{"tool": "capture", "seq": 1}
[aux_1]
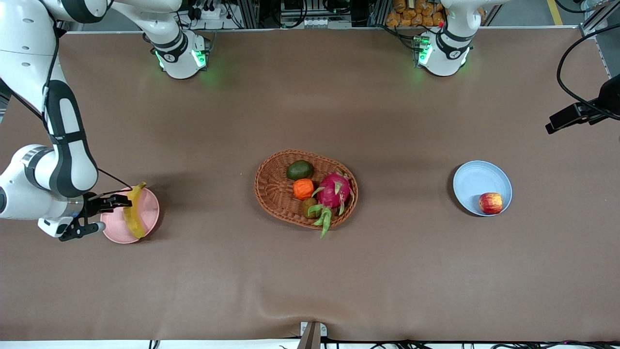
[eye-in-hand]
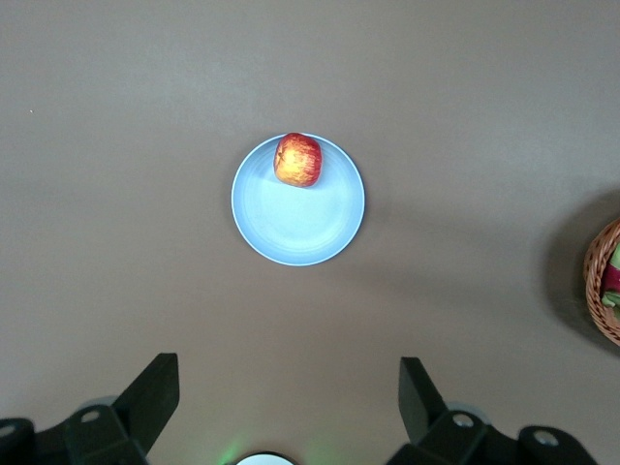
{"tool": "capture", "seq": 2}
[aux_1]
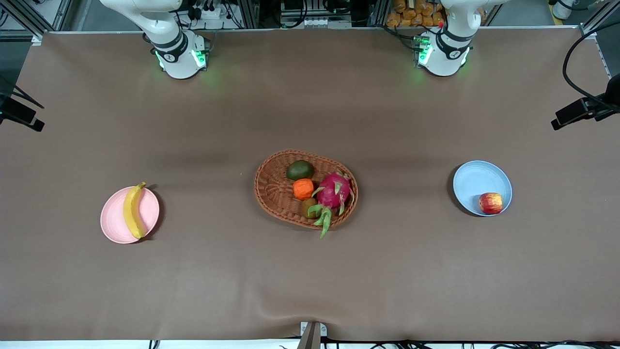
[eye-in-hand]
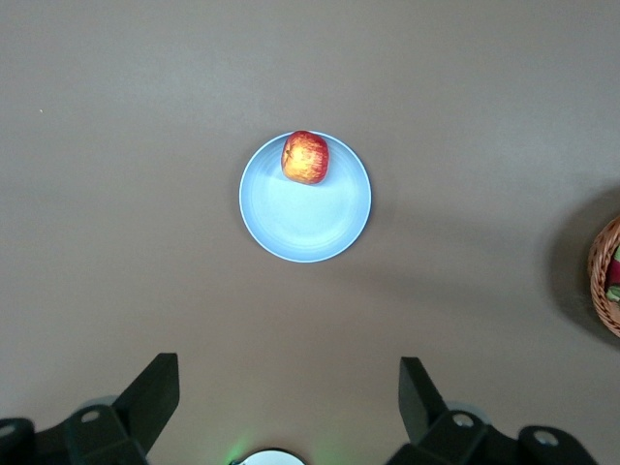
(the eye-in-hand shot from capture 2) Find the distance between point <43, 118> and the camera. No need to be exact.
23in
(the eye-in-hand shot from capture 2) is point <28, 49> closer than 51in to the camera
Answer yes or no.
yes
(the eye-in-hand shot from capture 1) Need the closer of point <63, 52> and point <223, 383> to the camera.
point <63, 52>
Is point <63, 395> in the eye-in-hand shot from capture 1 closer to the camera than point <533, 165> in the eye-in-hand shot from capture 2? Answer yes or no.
no
